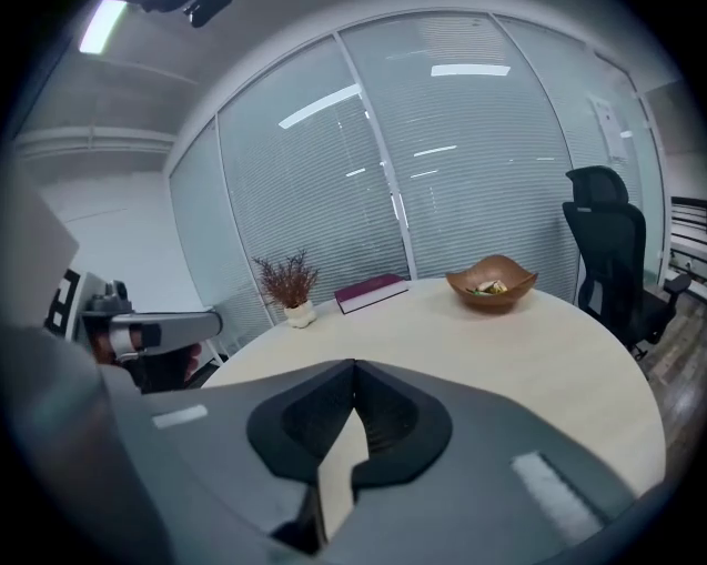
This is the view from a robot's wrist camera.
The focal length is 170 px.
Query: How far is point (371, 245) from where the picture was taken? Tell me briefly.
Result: In camera coordinates, point (371, 245) has a depth of 0.858 m.
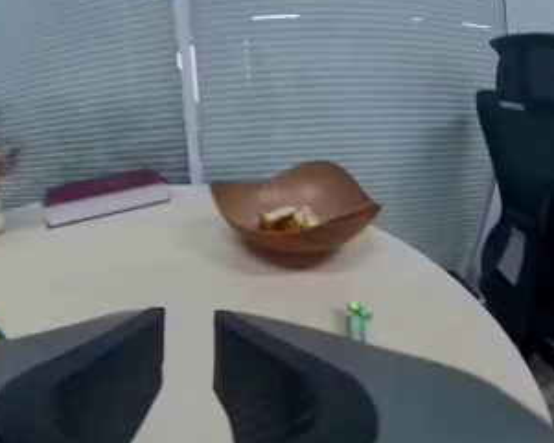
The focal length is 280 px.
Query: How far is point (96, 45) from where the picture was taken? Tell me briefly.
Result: In camera coordinates, point (96, 45) has a depth of 0.578 m.
